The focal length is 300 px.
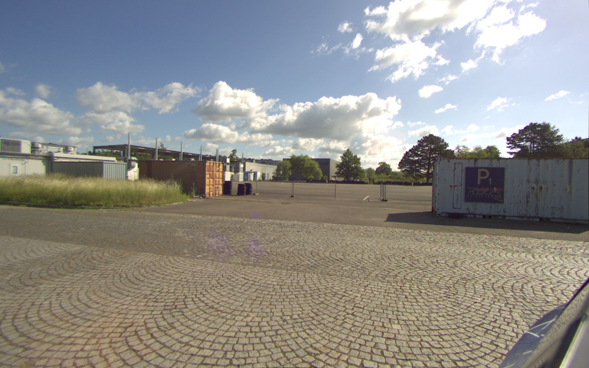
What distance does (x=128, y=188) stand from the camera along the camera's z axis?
16909mm

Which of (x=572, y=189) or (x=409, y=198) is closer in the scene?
(x=572, y=189)

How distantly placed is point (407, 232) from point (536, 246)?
306 centimetres

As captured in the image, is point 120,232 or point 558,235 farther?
point 558,235

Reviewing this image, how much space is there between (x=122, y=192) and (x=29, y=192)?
552 centimetres

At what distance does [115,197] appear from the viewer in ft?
51.3

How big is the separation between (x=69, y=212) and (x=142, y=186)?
5371 mm

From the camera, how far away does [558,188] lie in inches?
485

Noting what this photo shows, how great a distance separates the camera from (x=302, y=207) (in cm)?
1539

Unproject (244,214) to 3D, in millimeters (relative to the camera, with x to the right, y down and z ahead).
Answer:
(-1897, 1367, 12570)

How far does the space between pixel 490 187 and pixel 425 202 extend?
22.4 feet

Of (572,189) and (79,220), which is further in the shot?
(572,189)

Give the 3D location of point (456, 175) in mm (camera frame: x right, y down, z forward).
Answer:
(7376, -224, 13585)

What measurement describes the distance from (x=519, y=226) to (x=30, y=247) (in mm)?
13933

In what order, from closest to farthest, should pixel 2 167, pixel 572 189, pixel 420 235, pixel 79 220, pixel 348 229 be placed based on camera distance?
pixel 420 235 → pixel 348 229 → pixel 79 220 → pixel 572 189 → pixel 2 167

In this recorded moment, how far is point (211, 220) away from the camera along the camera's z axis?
10.8 metres

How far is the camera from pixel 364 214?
13496 millimetres

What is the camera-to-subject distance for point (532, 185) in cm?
1260

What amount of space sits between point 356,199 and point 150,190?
13.3 meters

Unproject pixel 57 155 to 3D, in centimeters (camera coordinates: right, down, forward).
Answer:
(-3276, -334, 4277)

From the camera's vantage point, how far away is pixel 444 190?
13.7m

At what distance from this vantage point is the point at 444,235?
878cm

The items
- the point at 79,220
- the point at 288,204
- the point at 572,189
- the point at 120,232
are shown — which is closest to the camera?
the point at 120,232
